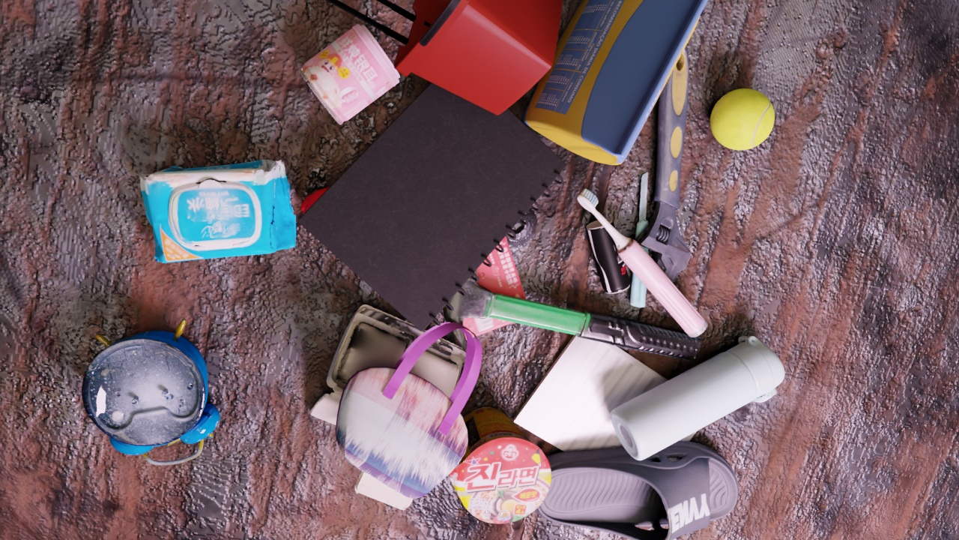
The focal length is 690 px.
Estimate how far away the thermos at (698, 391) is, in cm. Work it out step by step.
Edge pixels: (621, 444), (778, 357)
True span across the view ≈ 21.2 cm
Span in the image = √((778 − 621)² + (444 − 357)²) = 179 px
Depth = focal length × true span / span in the image = 690 × 21.2 / 179 = 81.7 cm
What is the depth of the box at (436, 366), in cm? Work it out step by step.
Edge pixels: (421, 331), (355, 491)
True span across the view ≈ 19.1 cm
Span in the image = √((421 − 355)² + (491 − 331)²) = 173 px
Depth = focal length × true span / span in the image = 690 × 19.1 / 173 = 76.2 cm
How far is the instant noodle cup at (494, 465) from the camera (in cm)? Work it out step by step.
Edge pixels: (498, 409), (499, 524)
True span across the view ≈ 12.9 cm
Span in the image = √((499 − 498)² + (524 − 409)²) = 115 px
Depth = focal length × true span / span in the image = 690 × 12.9 / 115 = 77.4 cm
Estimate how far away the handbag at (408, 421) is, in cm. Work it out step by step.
Edge pixels: (422, 332), (421, 497)
True span across the view ≈ 16.4 cm
Span in the image = √((422 − 421)² + (497 − 332)²) = 165 px
Depth = focal length × true span / span in the image = 690 × 16.4 / 165 = 68.6 cm
